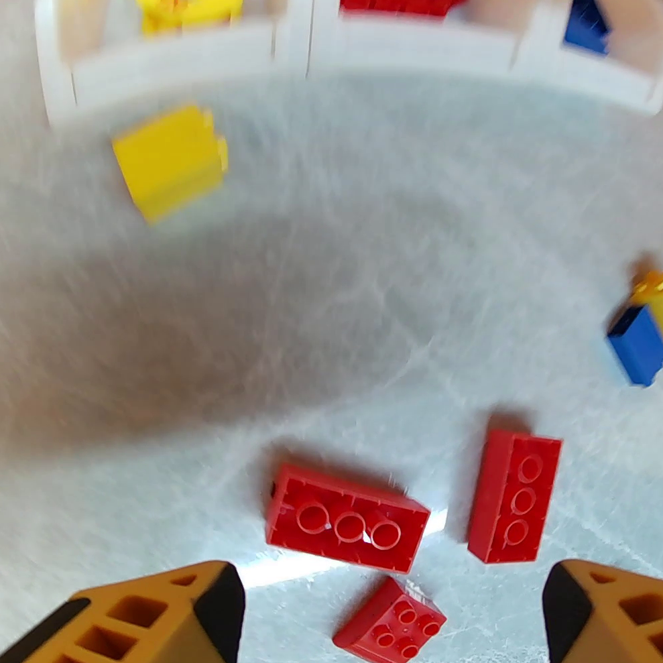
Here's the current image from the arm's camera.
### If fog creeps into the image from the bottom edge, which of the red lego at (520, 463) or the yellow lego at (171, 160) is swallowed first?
the red lego

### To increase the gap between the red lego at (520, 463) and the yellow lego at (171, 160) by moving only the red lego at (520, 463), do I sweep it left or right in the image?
right

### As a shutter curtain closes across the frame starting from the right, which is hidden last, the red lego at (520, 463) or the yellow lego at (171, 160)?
the yellow lego

